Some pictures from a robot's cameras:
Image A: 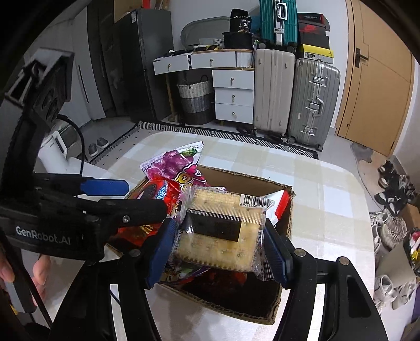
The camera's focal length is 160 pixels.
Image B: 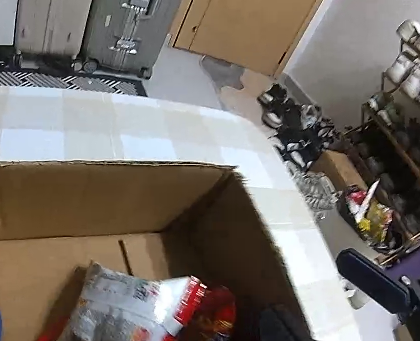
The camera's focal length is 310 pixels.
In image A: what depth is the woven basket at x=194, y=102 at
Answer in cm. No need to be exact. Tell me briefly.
Looks like 161 centimeters.
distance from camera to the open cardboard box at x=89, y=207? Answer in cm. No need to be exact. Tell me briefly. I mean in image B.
Roughly 24 centimeters.
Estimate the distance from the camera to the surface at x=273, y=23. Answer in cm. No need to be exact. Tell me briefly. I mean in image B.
Roughly 218 centimeters.
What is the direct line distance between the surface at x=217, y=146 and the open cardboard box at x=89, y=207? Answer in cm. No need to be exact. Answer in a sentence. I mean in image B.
I'd say 27 centimeters.
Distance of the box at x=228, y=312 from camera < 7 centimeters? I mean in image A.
no
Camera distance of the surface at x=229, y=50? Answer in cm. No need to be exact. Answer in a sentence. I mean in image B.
The camera is 228 centimeters from the surface at x=229, y=50.
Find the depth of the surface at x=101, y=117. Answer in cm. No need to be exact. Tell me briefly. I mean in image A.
Roughly 237 centimeters.
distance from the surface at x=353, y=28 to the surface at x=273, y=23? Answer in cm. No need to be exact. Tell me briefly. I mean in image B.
Close to 62 centimeters.
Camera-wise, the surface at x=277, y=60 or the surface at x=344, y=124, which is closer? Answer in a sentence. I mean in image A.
The surface at x=277, y=60 sits closer.
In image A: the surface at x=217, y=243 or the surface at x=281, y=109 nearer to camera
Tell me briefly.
Looks like the surface at x=217, y=243.
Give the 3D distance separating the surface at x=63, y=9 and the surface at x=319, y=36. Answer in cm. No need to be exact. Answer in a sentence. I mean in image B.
I get 187 centimeters.
